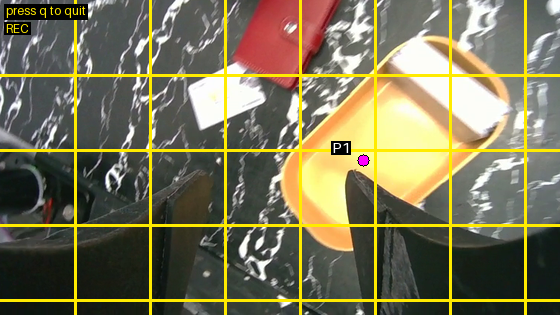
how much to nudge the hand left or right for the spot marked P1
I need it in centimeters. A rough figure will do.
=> From here, 8 centimetres to the right.
